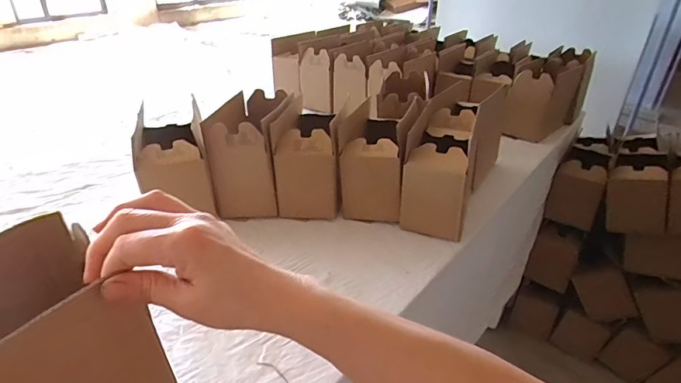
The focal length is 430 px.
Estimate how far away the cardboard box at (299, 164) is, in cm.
83.3
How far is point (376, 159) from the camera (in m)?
0.81
